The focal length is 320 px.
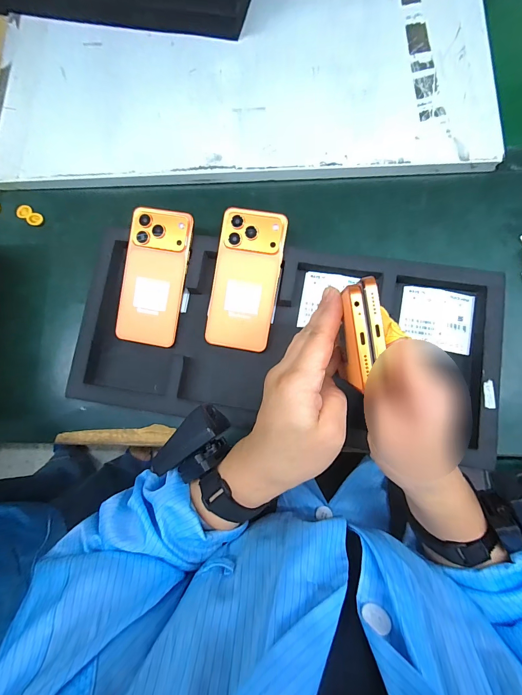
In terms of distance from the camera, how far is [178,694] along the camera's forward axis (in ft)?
0.562

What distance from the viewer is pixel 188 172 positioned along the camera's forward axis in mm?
428

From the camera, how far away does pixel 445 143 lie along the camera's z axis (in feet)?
1.329

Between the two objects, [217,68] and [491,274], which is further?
[217,68]

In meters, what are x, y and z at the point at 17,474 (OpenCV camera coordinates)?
(-0.850, 0.442, 1.117)

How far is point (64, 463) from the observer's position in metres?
1.039

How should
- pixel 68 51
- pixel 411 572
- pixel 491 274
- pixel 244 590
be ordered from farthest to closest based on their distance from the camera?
pixel 68 51 → pixel 491 274 → pixel 411 572 → pixel 244 590

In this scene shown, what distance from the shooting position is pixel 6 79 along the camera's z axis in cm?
47.9

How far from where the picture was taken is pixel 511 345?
0.379 m

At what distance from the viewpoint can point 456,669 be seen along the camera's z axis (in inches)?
7.63

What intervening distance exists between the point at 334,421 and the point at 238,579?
0.136 meters

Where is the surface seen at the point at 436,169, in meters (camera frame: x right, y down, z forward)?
(0.223, -0.227, 0.408)

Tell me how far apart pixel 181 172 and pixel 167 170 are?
0.020 meters

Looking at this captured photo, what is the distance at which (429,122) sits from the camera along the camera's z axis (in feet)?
1.355

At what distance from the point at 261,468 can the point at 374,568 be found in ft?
0.380

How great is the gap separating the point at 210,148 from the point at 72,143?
19.7cm

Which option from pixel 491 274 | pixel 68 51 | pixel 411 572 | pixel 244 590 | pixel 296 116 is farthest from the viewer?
pixel 68 51

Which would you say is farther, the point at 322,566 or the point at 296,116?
the point at 296,116

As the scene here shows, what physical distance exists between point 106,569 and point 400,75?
2.110ft

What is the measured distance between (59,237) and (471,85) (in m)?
0.590

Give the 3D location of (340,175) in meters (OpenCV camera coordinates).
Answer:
(0.103, -0.224, 0.418)

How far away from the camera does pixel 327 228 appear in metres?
0.422
